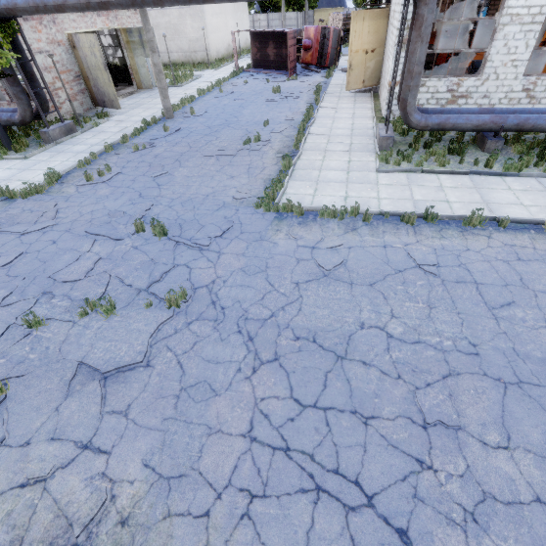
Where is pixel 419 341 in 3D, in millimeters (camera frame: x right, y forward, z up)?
(2611, 5495, -1231)

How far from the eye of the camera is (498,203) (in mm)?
8991

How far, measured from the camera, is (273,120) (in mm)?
16852

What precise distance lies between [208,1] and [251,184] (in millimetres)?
6458

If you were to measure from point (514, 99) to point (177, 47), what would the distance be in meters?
34.1

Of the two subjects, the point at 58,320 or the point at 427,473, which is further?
the point at 58,320

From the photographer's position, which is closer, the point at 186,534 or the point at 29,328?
the point at 186,534

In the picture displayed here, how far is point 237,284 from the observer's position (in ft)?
22.9

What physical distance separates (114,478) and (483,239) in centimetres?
891

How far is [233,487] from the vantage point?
3.99 m

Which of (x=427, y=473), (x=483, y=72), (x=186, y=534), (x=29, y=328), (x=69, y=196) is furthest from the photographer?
(x=483, y=72)

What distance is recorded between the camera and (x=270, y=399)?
4.86 meters

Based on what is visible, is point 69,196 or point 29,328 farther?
point 69,196

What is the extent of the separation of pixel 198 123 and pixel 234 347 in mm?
15277

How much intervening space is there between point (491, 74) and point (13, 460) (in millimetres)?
19925

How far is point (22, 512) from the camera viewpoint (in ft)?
13.0

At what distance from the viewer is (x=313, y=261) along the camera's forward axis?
7425 mm

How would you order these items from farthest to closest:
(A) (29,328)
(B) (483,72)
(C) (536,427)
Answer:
(B) (483,72) > (A) (29,328) > (C) (536,427)

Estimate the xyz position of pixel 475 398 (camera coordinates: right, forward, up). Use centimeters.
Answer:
(307, 465, -191)

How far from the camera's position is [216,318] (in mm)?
6237

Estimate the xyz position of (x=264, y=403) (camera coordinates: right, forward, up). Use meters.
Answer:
(-0.12, 4.82, -2.02)

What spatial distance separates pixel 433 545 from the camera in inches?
135

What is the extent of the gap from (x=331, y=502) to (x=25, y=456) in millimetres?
4250
